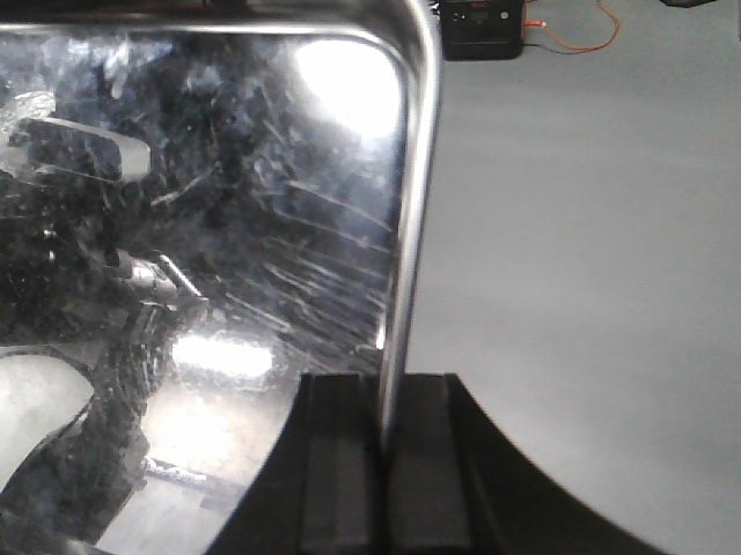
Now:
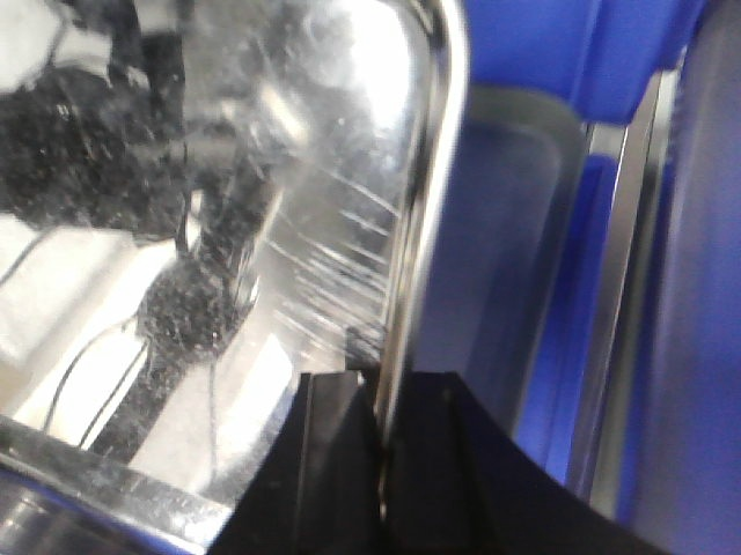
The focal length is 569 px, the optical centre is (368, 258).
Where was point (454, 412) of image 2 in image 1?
on the gripper
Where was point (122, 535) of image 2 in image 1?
out of view
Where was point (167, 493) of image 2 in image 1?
[178, 539]
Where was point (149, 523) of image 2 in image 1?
out of view
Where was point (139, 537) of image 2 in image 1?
out of view
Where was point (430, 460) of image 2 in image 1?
on the gripper
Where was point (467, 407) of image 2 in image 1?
on the gripper
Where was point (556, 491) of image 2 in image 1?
on the gripper
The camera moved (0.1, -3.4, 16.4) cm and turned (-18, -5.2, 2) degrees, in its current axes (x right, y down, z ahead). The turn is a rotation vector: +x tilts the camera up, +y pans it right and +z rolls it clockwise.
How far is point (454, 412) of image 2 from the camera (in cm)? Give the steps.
In image 1: it moves with the camera, so can't triangulate
Depth by eye ≈ 10.1 cm
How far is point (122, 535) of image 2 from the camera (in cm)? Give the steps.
In image 1: out of view, so can't triangulate
Depth by eye ≈ 23.0 cm
